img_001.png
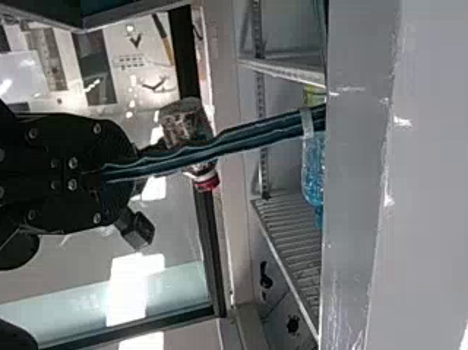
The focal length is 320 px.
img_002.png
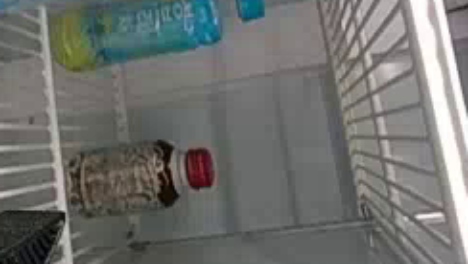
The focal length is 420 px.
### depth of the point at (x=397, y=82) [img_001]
That's 10.0 cm.

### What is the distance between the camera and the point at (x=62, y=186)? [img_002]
Roughly 36.9 cm from the viewpoint.

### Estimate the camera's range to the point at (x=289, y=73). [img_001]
Maybe 28.8 cm.

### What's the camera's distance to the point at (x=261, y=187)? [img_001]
The camera is 68.7 cm from the point at (x=261, y=187).

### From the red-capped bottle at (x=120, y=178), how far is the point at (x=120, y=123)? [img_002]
Roughly 18.6 cm.

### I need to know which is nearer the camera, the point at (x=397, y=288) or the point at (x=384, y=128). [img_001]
The point at (x=384, y=128) is closer.

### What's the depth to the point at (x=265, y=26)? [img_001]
I'd estimate 57.1 cm.

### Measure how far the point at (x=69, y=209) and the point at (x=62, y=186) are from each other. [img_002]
roughly 3.0 cm

